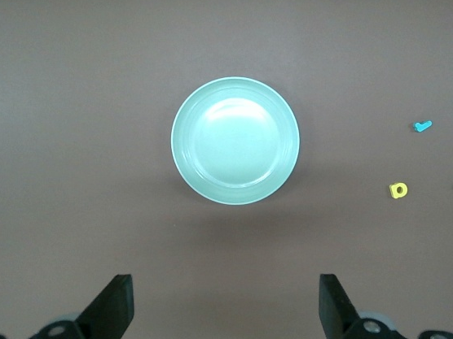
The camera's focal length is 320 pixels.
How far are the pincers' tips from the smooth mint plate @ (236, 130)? 0.357 m.
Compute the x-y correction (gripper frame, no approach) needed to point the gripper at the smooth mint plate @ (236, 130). Left by 0.007 m, then up by 0.083 m.
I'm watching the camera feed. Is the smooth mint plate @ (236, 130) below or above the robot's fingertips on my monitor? Above.
